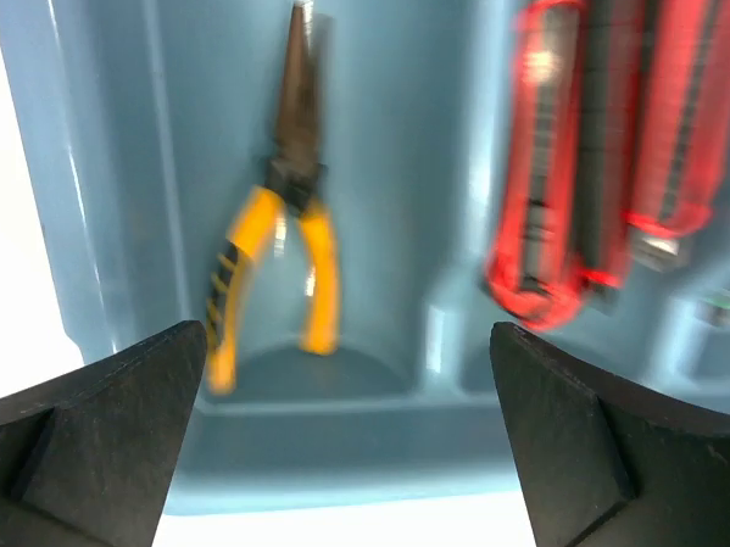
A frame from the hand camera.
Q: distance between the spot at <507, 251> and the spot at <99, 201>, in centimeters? Best guess: 16.9 cm.
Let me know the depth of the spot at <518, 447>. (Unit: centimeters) Around 12.3 cm.
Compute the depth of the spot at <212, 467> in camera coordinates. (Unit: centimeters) The spot at <212, 467> sits about 19.0 cm away.
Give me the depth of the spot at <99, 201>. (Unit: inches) It's 5.6 in away.
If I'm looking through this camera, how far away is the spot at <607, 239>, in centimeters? Maybe 20.9 cm.
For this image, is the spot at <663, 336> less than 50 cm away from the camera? yes
